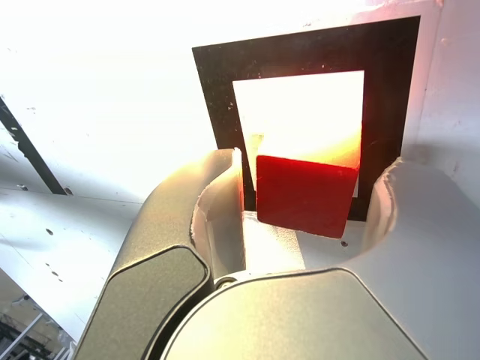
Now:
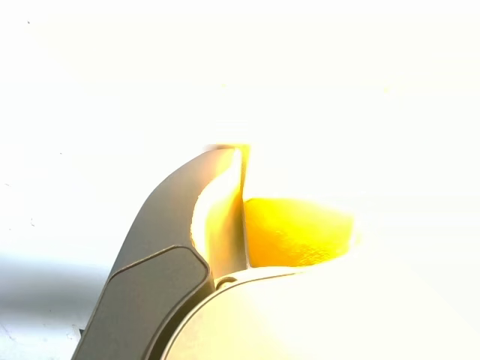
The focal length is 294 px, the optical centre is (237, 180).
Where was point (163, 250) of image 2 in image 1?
moved
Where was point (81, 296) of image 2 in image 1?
out of view
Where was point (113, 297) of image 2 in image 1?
on the gripper
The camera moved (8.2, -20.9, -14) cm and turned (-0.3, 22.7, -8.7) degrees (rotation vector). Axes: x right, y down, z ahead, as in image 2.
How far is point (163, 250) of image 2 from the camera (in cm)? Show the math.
Same point in image 1: it moved, so can't triangulate
Estimated depth ≈ 7.9 cm
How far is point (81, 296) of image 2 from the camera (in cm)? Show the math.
Same point in image 1: out of view, so can't triangulate
Estimated depth ≈ 23.3 cm
